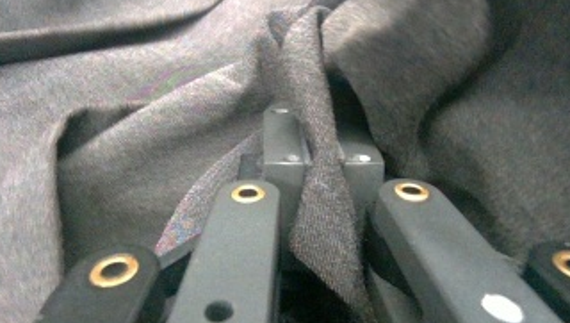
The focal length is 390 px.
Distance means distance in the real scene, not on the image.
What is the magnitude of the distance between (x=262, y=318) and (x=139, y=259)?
0.023m

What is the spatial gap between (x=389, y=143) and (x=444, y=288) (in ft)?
0.202

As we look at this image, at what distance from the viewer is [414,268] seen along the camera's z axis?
0.216 feet

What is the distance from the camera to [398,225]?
0.240ft

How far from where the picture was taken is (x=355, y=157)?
9.3cm

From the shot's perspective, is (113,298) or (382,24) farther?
(382,24)

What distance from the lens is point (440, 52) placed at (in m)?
0.096

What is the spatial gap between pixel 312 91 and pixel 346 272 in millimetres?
46

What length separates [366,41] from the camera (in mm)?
96

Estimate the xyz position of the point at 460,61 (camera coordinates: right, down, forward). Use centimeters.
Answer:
(4.4, -2.5, 9.7)

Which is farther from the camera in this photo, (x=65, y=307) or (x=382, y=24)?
(x=382, y=24)

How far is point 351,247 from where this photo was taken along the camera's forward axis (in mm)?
81

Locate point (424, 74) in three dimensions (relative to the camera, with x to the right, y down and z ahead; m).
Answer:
(0.036, -0.023, 0.100)

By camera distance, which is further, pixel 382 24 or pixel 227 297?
pixel 382 24

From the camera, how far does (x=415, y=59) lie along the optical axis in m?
0.098

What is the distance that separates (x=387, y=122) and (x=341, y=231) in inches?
1.65

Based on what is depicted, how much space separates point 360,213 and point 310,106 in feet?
0.097

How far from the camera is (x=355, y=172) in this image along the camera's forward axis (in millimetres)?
92

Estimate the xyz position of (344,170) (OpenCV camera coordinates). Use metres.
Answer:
(0.014, 0.002, 0.092)

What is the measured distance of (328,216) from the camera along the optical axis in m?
0.085
